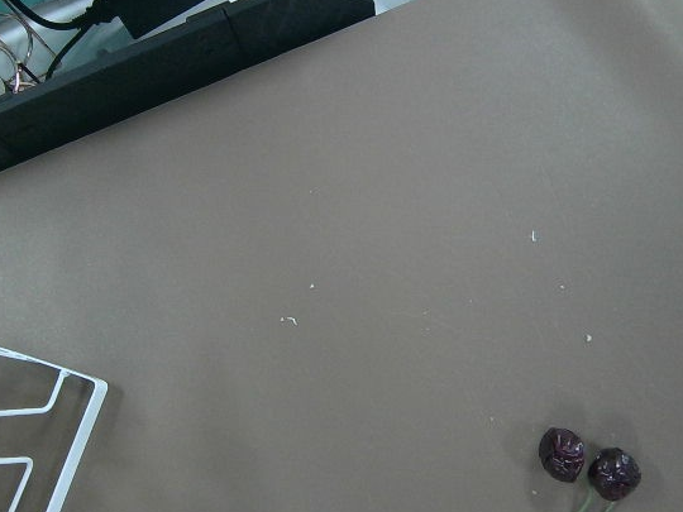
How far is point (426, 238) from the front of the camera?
0.389m

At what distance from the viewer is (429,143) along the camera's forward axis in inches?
16.12

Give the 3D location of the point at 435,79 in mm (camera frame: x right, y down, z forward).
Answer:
(67, -127, 424)

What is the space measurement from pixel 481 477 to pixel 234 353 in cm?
16.8

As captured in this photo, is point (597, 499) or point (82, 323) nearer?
point (597, 499)

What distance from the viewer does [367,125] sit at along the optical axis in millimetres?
418

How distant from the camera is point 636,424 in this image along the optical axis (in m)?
0.342

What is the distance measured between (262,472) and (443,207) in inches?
8.02

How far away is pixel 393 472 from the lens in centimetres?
34.7

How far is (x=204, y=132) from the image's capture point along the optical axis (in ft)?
1.414

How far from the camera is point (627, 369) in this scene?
1.154ft

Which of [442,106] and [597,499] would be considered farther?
[442,106]

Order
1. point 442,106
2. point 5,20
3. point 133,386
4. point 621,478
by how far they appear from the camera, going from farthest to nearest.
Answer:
point 5,20, point 442,106, point 133,386, point 621,478

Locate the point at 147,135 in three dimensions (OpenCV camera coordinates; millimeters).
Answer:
(-144, -89, 435)

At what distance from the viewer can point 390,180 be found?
404mm

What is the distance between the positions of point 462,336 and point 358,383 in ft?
0.232

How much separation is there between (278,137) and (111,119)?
5.06 inches

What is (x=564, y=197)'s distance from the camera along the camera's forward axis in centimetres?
38.7

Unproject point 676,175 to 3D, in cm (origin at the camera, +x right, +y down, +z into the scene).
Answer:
(21.6, -5.2, 38.5)

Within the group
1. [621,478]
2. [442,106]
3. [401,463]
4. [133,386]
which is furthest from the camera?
[442,106]

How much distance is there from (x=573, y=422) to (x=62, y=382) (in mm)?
322

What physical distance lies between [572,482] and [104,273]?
321mm

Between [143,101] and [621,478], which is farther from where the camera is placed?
[143,101]
